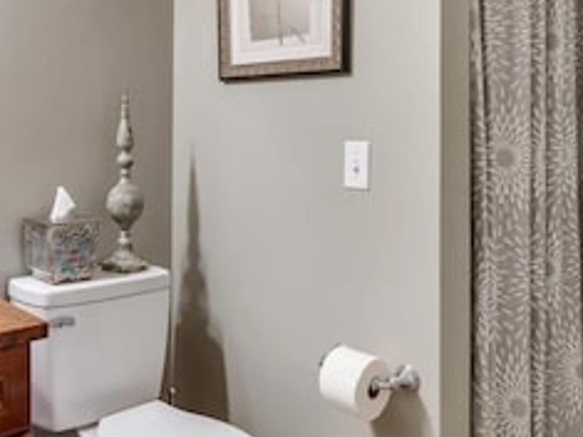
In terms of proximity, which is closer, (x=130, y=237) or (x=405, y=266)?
(x=405, y=266)

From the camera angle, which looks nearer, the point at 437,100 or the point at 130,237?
the point at 437,100

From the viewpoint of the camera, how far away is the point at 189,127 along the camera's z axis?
2118 mm

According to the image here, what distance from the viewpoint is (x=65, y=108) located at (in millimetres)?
1832

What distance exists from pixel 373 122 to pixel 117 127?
2.50ft

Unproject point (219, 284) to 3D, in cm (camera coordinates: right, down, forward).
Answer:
(-24, 20, 211)

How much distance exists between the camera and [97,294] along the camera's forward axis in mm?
1709

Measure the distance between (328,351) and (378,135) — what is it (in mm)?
580

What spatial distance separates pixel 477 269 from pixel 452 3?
0.63 meters

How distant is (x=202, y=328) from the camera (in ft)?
7.18

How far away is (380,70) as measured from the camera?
5.44 ft

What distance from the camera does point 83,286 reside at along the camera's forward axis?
5.55ft

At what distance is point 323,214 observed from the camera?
1.82 m

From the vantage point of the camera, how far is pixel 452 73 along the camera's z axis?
1581 millimetres

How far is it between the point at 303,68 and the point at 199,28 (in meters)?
0.45

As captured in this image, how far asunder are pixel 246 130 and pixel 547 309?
941mm

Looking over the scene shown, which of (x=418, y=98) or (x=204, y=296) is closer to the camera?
(x=418, y=98)

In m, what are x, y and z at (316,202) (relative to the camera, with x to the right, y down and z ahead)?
(0.05, -0.05, 1.83)

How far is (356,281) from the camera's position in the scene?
177 centimetres

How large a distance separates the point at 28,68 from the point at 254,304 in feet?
3.08

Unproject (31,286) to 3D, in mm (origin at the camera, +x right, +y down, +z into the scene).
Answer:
(-665, 173, 1640)
